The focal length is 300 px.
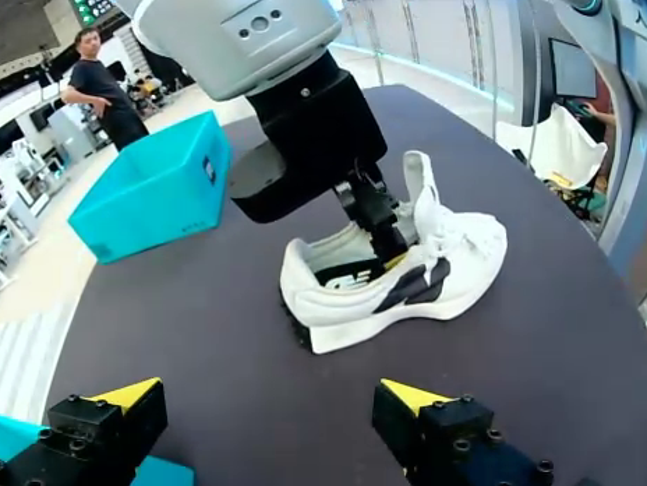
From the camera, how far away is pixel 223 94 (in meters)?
0.137

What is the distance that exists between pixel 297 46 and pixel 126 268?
55.0 centimetres

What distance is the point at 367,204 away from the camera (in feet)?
0.629

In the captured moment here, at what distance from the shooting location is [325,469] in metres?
0.216

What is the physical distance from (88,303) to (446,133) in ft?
2.874

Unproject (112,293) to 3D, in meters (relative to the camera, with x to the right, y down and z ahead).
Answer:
(-0.391, 0.089, 0.443)

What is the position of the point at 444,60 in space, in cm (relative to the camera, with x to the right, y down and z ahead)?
(192.4, -273.6, 356.9)

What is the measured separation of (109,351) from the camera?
34.8 centimetres

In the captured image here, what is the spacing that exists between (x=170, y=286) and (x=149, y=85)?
25.213ft

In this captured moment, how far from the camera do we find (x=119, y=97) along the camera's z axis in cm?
154.5

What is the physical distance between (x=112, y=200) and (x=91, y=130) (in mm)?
7333

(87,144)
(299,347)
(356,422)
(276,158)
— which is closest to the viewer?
(276,158)

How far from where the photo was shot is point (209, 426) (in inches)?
10.17

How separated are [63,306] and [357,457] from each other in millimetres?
2512

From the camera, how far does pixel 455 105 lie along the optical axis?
284.0 centimetres

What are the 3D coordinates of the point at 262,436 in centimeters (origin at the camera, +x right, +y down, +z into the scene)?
(-5.5, 19.4, 24.7)

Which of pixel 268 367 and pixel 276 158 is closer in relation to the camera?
pixel 276 158

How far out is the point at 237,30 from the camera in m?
0.107

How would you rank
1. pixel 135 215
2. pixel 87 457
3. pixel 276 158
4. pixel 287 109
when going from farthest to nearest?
pixel 135 215 > pixel 276 158 > pixel 287 109 > pixel 87 457

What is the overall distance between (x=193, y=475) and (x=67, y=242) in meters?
3.511

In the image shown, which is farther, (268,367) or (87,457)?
(268,367)

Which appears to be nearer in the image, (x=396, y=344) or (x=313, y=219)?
(x=396, y=344)

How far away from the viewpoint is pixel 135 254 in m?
0.518
